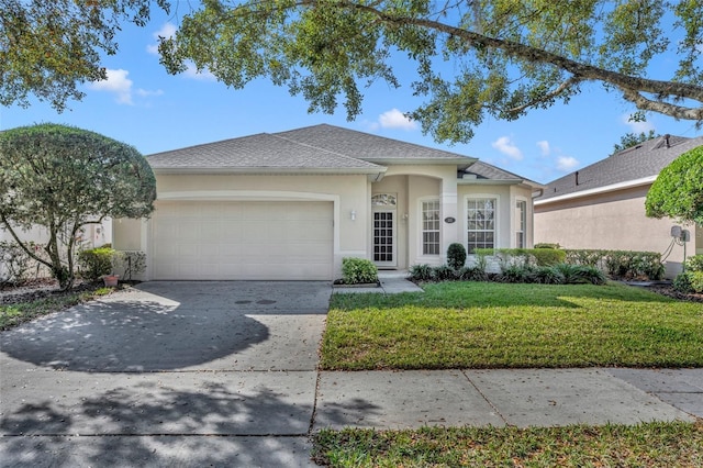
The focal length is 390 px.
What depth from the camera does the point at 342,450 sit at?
3039mm

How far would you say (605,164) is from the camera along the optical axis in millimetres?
18219

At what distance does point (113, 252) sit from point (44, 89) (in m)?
5.78

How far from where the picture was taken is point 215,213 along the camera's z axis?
38.6ft

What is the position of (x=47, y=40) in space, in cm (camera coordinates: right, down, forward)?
(-455, -290, 586)

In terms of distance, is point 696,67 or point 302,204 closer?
point 696,67

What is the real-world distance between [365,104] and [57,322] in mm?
7119

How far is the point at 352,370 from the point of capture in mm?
4820

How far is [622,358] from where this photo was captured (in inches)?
204

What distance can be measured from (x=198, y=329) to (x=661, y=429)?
6186mm

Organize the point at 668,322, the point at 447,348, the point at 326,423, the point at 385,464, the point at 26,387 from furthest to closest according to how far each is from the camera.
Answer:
the point at 668,322
the point at 447,348
the point at 26,387
the point at 326,423
the point at 385,464

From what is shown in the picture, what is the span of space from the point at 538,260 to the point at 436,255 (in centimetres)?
329

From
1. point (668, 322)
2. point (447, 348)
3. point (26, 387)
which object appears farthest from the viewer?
point (668, 322)

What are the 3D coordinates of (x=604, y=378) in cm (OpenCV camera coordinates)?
(299, 170, 462)

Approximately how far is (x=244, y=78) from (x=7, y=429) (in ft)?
20.1

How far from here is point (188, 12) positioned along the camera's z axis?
637cm

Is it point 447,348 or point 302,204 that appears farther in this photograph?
point 302,204

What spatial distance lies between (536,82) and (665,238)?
8.90 meters

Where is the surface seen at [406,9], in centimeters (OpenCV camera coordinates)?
(98, -398, 694)

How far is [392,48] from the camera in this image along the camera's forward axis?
7.85 meters

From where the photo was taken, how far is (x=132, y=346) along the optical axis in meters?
5.73

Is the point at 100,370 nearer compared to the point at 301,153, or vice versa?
the point at 100,370

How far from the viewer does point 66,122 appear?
915cm
